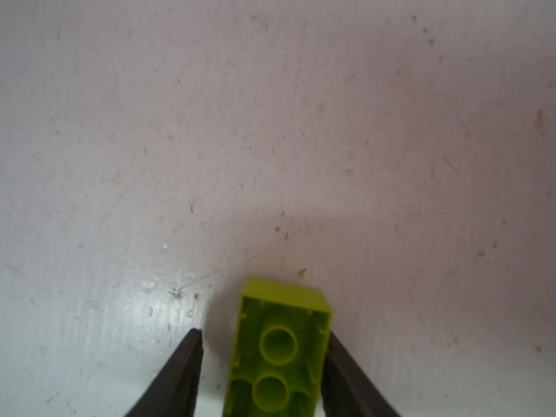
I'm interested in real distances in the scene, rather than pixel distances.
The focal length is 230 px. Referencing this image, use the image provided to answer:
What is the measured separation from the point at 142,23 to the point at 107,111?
0.038 meters

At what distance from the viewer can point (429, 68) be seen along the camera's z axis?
102 mm

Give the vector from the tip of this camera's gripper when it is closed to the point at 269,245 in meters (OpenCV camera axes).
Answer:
(0.006, -0.035, 0.006)

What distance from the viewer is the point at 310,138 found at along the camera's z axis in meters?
0.099

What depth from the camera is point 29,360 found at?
9.6 centimetres

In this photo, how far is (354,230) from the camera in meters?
0.102

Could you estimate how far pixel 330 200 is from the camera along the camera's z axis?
10.1 centimetres

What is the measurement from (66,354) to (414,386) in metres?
0.155

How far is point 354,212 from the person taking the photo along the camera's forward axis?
0.102 m

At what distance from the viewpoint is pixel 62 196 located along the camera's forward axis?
9.3 centimetres

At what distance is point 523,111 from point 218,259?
0.452 ft

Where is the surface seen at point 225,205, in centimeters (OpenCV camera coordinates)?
(-2.3, -0.1, 9.8)

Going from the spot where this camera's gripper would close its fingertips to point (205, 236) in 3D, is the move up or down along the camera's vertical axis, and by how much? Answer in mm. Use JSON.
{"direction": "up", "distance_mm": 39}

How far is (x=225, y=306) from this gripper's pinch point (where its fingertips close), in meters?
0.018

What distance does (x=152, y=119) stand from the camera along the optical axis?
0.310ft

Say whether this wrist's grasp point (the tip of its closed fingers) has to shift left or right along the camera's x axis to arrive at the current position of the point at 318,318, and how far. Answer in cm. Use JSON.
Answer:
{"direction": "right", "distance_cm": 2.4}

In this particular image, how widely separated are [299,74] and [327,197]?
0.161 feet

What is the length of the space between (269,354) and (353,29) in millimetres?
124

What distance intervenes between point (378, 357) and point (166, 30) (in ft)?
0.520

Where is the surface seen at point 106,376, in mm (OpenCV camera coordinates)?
(-78, 71, 99)

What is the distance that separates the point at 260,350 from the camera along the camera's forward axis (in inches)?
3.24

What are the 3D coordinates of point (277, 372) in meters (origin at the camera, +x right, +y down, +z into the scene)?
(-0.001, 0.055, 0.084)
